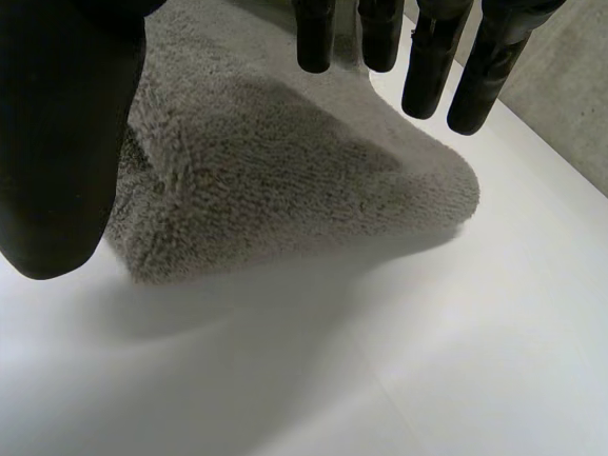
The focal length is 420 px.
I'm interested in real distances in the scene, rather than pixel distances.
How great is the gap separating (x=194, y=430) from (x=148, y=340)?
4.5 cm

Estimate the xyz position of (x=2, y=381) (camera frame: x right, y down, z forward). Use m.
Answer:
(-0.121, 0.062, 0.165)

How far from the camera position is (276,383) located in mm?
201

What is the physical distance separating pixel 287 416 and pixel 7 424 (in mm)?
113

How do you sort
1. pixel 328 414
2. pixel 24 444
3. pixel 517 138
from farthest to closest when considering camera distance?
pixel 517 138 > pixel 328 414 > pixel 24 444

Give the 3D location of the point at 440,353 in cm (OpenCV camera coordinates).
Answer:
(8.0, 7.4, 24.5)

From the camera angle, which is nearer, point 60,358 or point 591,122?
point 60,358

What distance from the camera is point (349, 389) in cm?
21.3

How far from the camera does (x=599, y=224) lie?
0.450m

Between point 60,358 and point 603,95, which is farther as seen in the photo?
point 603,95

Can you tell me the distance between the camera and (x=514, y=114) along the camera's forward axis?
0.609m

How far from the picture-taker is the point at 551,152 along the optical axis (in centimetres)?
56.5

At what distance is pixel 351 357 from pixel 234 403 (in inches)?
2.63

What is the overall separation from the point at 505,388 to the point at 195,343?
0.600 ft

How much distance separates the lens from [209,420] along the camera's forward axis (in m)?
0.183

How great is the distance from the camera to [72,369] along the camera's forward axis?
0.175 m

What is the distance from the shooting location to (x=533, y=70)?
594 millimetres

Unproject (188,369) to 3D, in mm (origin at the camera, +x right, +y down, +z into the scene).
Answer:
(-53, 65, 191)

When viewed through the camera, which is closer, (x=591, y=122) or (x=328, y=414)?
(x=328, y=414)

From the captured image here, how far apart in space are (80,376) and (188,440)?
5.3 cm

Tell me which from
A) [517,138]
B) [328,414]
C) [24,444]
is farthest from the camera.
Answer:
[517,138]

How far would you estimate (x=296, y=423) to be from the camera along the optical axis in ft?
0.640

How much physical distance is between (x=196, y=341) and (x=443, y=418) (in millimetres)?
136
